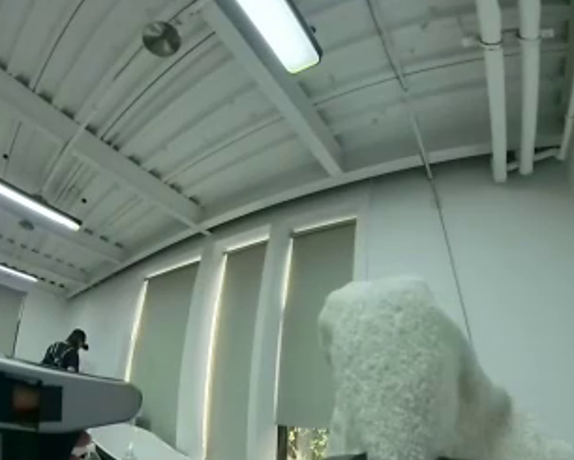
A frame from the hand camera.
Query: What is the depth value of point (173,173)? A rough figure will do. Use a full sentence.
Result: Point (173,173) appears at a camera distance of 2.9 metres.
Query: Is it point (286,55) or point (377,248) that's farther from the camera? Use a full sentence.
Result: Of point (286,55) and point (377,248), the camera is farther from point (377,248).
Query: What's the camera-distance offset of point (205,421) beyond point (569,124)? A rough figure will do. Use a full sentence.
Result: The difference in camera distance, point (205,421) minus point (569,124), is 1.3 metres.
Query: camera distance: point (513,385) less than point (342,275)?
Result: yes
Query: Give an estimate of the distance between point (569,124) and point (513,385). A rough figure will do. Tell me briefly.
Result: Straight-line distance, point (569,124) to point (513,385): 1.6 metres.
